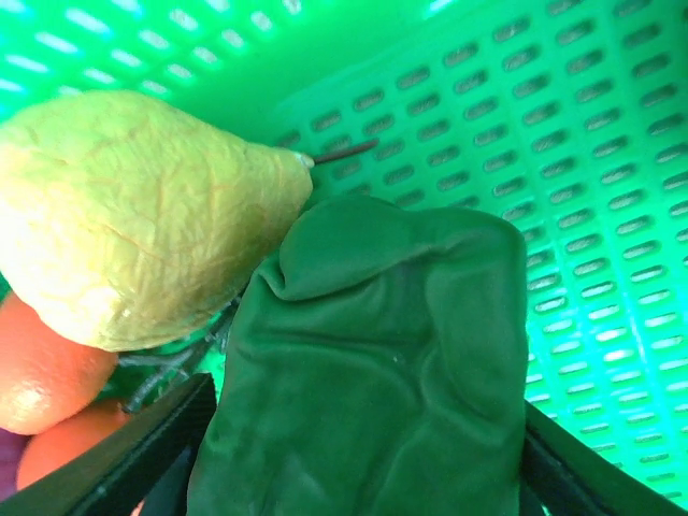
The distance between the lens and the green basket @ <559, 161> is 10.0 centimeters.
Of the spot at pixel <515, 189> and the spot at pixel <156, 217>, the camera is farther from the spot at pixel <515, 189>.
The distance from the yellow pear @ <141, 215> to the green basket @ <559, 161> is 9.2 centimeters.
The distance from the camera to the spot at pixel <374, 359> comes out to 7.4 centimeters.
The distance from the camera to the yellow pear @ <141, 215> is 7.7 centimeters.
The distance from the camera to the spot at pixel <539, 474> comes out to 7.2 centimeters.
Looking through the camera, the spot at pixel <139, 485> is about 6.8 centimeters away.
